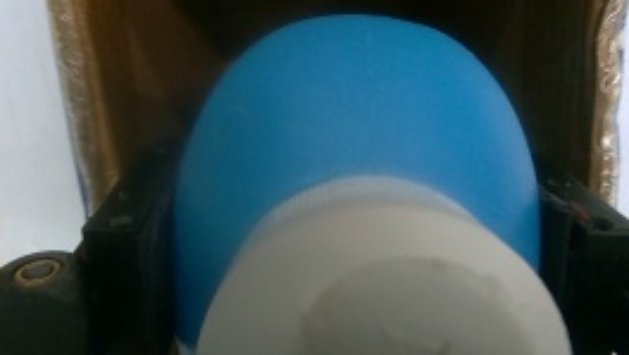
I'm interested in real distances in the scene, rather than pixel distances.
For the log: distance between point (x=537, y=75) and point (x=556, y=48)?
0.7 centimetres
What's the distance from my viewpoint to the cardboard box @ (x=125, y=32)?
11.2 centimetres
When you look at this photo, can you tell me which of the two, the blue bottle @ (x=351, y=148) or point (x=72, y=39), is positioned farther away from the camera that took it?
point (x=72, y=39)
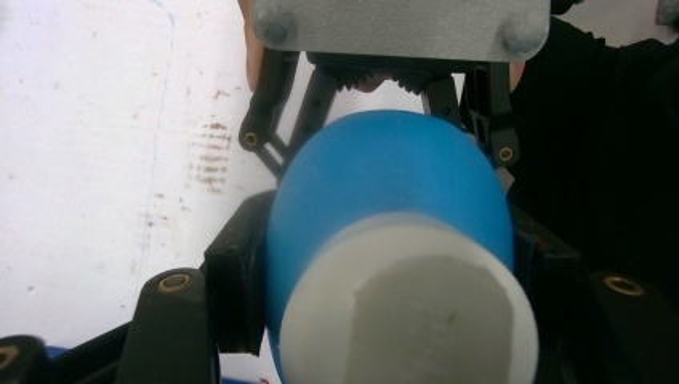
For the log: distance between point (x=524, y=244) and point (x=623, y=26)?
124.6 centimetres
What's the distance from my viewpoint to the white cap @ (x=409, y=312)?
5.3 centimetres
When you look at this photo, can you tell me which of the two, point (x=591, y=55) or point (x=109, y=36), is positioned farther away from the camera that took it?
point (x=591, y=55)
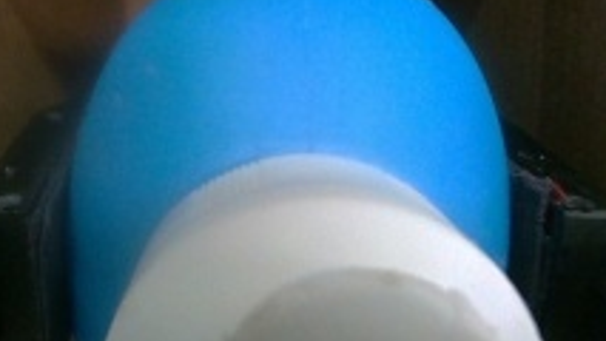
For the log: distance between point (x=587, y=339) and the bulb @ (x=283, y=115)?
4.5 centimetres
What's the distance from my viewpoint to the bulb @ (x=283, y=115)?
6.9 centimetres
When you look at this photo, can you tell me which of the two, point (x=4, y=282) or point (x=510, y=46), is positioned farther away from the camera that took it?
point (x=510, y=46)
